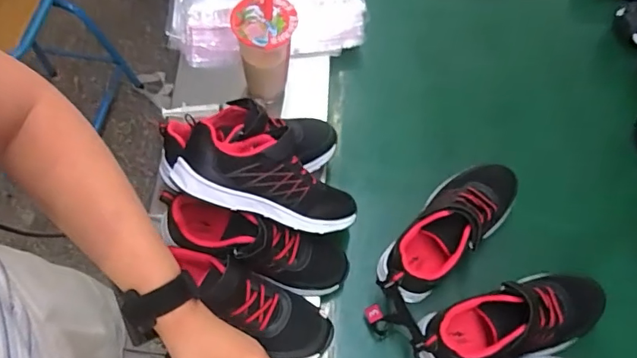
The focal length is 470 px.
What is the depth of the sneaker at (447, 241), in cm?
61.8
